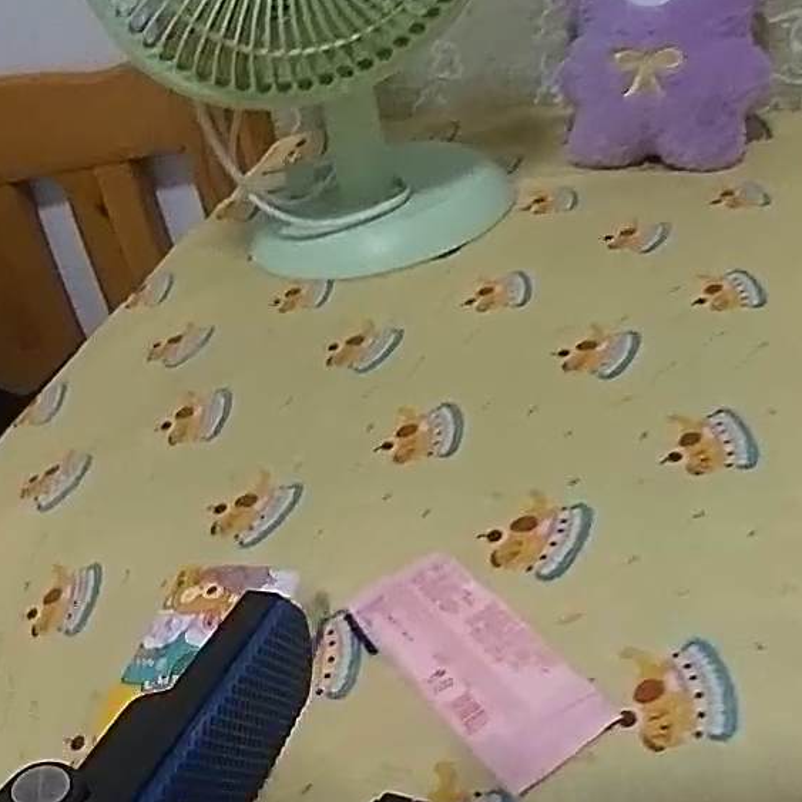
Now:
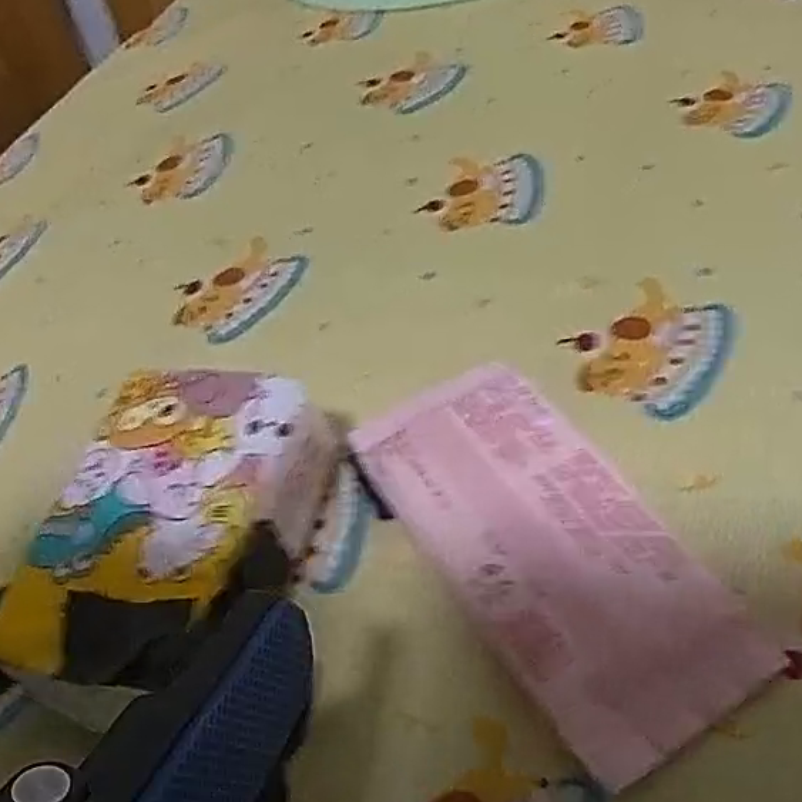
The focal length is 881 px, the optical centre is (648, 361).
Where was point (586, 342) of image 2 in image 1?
[495, 535]
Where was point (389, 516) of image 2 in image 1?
[374, 650]
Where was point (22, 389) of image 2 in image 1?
[98, 581]
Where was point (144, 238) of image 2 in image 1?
[176, 472]
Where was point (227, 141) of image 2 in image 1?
[227, 395]
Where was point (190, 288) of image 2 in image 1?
[218, 509]
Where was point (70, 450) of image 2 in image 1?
[145, 618]
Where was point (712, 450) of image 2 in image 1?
[576, 597]
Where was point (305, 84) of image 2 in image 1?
[281, 347]
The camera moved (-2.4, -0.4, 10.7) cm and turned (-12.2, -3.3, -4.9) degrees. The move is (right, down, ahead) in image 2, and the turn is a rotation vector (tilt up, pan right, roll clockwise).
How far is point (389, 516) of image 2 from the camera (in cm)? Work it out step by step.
In image 1: (374, 650)
Lens distortion: too large to triangulate
Depth: about 17.3 cm
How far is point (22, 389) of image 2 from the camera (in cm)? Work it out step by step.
In image 1: (98, 581)
Lens distortion: too large to triangulate
Depth: about 20.2 cm
